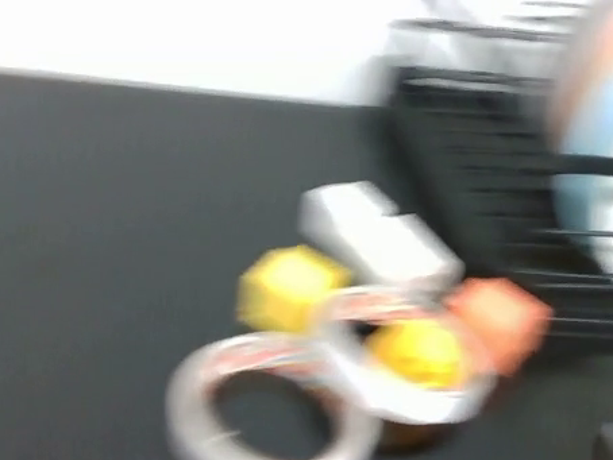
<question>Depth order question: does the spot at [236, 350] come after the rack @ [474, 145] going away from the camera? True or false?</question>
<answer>False.</answer>
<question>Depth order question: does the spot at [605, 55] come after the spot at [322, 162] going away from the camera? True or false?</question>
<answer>False.</answer>
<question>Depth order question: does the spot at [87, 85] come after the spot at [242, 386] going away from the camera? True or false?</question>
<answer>True.</answer>
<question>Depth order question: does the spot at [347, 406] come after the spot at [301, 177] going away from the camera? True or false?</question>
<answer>False.</answer>
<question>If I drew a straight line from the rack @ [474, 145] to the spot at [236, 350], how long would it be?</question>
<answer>13.4 inches.</answer>
